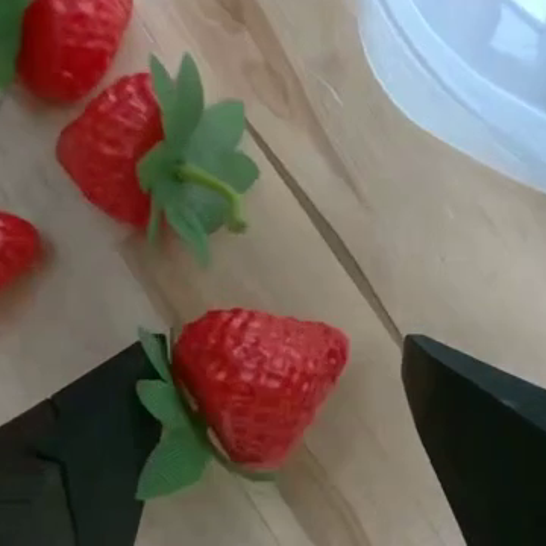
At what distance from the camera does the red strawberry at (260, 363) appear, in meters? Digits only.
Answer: 0.087
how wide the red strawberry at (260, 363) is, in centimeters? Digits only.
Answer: 2.9
